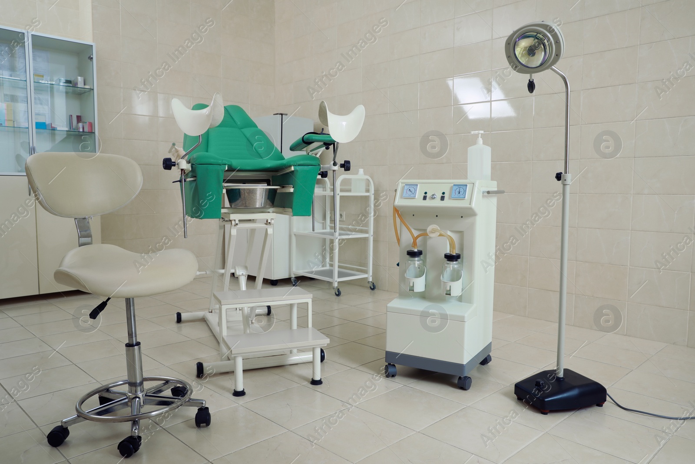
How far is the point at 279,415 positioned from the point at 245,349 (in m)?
0.33

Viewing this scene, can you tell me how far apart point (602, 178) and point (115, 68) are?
3.93 m

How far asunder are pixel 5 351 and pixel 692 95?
4.05 meters

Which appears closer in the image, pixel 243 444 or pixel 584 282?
pixel 243 444

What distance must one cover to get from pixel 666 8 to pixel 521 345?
6.84ft

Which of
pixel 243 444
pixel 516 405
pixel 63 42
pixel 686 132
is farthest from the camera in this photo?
pixel 63 42

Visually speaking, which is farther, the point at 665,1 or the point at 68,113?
the point at 68,113

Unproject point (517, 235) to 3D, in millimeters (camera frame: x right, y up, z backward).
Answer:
(1195, -28, -3400)

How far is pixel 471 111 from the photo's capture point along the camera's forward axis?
358 cm

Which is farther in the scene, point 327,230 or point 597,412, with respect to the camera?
point 327,230

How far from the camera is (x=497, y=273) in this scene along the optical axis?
3.54m

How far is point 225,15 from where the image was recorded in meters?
4.89

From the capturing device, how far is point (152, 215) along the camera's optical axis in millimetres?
4438

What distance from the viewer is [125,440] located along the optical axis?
1575mm

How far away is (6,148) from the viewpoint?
3.66 m

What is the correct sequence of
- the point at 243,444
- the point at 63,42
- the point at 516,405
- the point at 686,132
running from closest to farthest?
1. the point at 243,444
2. the point at 516,405
3. the point at 686,132
4. the point at 63,42

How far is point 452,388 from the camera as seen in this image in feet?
7.23

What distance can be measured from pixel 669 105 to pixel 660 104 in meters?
0.05

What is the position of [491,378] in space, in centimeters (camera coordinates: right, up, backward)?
(69, -70, -231)

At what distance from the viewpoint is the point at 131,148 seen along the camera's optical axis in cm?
429

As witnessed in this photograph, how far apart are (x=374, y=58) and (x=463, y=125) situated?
111 centimetres

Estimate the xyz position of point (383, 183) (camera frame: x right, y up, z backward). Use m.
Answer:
(0.31, 0.42, -4.18)

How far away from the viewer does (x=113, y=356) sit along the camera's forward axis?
2553mm
